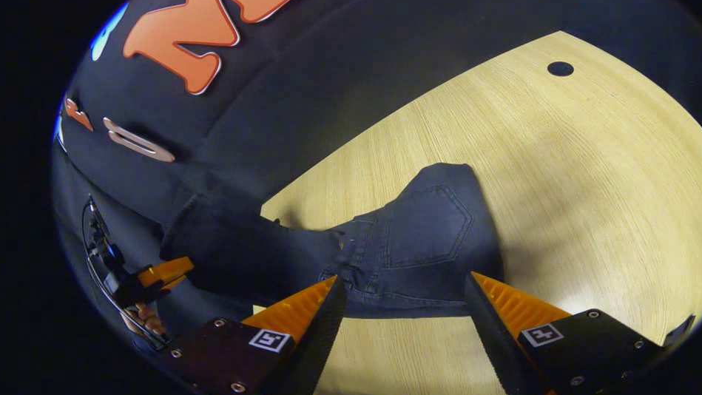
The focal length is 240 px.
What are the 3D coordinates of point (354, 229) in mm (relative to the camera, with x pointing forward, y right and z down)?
(421, 5, 66)

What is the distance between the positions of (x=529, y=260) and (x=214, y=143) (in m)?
0.695

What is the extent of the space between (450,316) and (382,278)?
0.110m

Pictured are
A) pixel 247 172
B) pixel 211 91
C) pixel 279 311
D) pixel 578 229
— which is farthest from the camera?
pixel 247 172

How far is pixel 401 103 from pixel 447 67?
0.472 feet

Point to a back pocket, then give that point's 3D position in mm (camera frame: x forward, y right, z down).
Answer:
(430, 234), at (274, 95, 52)

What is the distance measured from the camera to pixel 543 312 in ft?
0.231

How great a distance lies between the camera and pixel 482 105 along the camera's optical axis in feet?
1.144

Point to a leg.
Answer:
(241, 248)

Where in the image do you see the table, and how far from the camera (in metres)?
(589,189), 0.173 metres

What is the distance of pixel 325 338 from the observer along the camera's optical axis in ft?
0.332

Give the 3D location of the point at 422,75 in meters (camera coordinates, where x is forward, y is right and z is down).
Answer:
(0.419, 0.141, -0.291)

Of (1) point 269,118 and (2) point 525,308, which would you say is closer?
(2) point 525,308

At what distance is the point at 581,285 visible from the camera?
0.147 m

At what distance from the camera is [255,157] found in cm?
61.4

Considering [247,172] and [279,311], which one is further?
[247,172]

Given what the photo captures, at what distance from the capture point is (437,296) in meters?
0.240

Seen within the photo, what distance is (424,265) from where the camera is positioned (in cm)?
26.5

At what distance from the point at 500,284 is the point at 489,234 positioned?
138mm

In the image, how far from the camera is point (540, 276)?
191 mm
